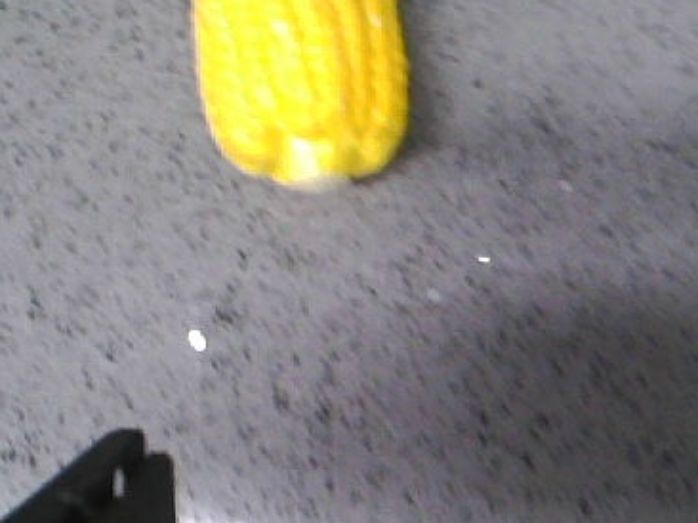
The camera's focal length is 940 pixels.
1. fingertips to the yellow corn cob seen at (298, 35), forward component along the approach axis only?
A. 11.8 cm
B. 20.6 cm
A
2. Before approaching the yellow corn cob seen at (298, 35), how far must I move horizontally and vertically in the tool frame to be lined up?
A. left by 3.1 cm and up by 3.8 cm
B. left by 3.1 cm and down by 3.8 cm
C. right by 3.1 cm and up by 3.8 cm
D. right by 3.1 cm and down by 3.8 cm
A
